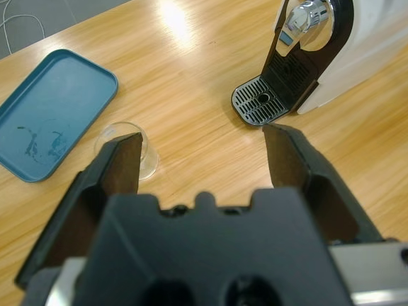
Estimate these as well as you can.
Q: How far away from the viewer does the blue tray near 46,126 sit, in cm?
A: about 38.0 cm
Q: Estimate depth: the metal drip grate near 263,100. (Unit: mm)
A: about 360 mm
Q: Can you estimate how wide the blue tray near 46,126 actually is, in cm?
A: about 24.3 cm
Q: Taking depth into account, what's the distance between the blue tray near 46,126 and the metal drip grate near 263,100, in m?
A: about 0.389 m
